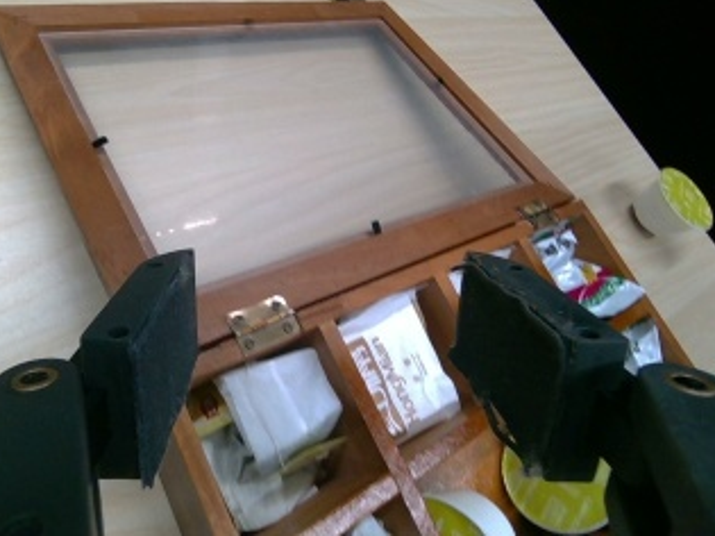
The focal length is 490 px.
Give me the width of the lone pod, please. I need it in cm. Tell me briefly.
Looks like 5.2 centimeters.
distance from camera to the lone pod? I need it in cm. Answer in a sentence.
Its depth is about 36.7 centimeters.
